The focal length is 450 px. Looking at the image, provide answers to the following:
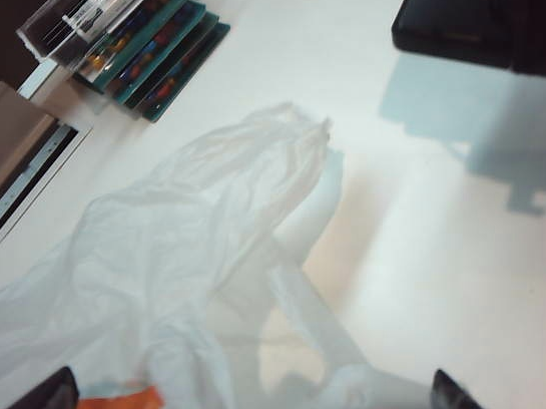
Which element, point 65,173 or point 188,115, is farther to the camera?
point 65,173

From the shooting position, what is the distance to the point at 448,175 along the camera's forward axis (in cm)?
28.5

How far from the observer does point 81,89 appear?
544mm

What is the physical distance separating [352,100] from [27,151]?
391 mm

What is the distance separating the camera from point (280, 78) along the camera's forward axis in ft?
1.310

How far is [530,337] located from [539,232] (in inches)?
2.29

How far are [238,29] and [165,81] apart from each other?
0.090 m

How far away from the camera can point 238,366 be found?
0.283 metres

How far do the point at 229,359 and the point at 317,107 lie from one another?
0.201m

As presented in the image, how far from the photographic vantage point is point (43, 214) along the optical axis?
468 millimetres

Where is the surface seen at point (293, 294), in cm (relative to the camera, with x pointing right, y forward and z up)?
(1.3, 29.0, -5.7)

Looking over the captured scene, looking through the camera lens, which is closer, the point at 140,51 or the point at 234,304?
the point at 234,304

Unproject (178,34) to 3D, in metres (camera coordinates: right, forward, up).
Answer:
(-0.092, 0.452, 0.167)

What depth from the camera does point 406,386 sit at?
9.36 inches

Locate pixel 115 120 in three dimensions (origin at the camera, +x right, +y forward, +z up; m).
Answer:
(-0.163, 0.484, 0.087)

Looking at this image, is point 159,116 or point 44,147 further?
point 44,147

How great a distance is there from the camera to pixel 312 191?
0.328m

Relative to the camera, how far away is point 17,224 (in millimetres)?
480

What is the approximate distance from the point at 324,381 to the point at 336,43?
273mm

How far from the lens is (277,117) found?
376 mm

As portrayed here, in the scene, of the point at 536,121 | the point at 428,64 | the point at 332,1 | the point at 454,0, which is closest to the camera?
the point at 454,0

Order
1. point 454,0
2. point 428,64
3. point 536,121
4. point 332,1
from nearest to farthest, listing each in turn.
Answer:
point 454,0, point 536,121, point 428,64, point 332,1
